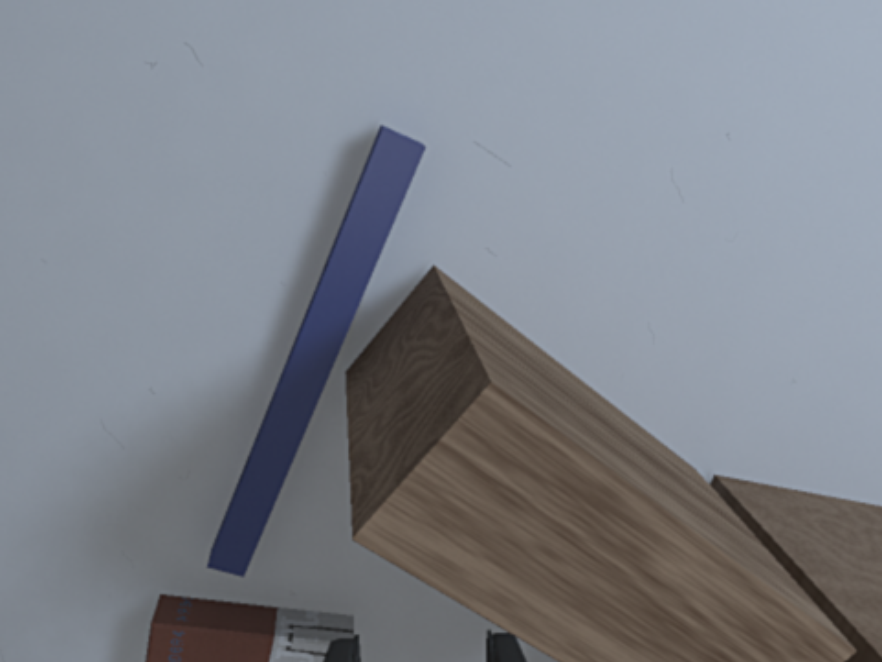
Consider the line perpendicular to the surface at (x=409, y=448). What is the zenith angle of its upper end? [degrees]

90

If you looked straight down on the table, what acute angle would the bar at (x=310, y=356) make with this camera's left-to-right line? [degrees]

66

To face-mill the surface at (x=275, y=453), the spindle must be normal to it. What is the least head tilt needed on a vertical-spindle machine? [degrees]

0

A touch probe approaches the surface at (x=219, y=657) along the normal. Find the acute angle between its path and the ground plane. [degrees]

90

